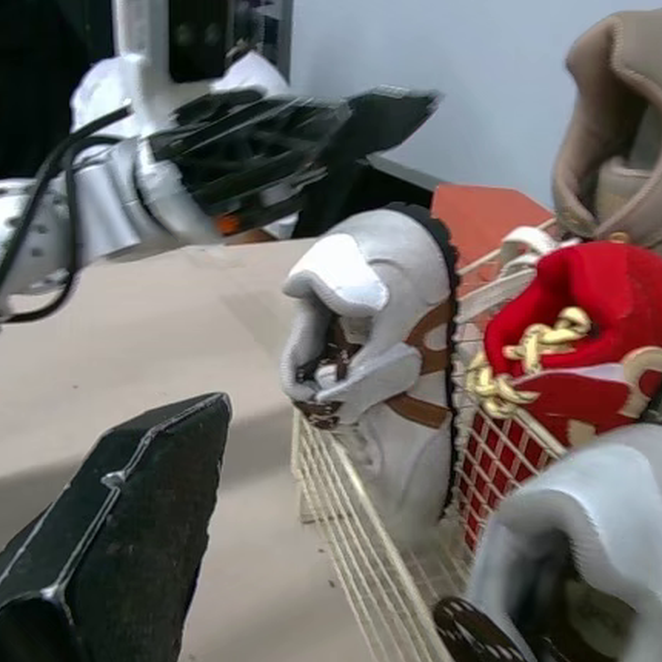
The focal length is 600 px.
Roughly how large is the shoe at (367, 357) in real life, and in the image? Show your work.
True span ≈ 12.5 cm
Edge pixels: (365, 481), (370, 210)
Span in the image = sqrt((370 - 365)^2 + (481 - 210)^2) = 271 px
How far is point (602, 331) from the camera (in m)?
0.224
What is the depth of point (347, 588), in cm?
32.1
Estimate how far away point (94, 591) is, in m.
0.060
